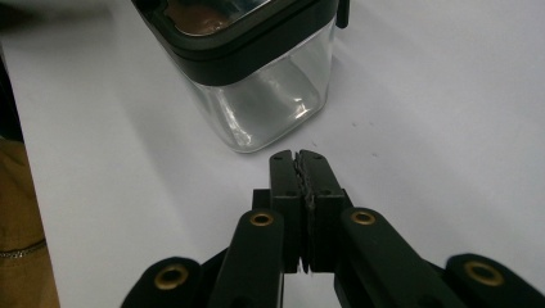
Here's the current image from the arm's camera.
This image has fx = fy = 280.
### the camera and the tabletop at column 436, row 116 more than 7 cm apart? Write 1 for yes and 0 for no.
1

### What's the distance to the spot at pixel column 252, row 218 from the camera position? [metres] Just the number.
0.070

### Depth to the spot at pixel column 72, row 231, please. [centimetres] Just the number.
16.0

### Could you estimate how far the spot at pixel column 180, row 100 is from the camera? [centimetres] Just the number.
19.3

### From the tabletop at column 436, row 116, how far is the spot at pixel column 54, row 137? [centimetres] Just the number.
24.9

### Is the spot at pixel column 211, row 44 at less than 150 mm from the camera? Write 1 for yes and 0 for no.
1

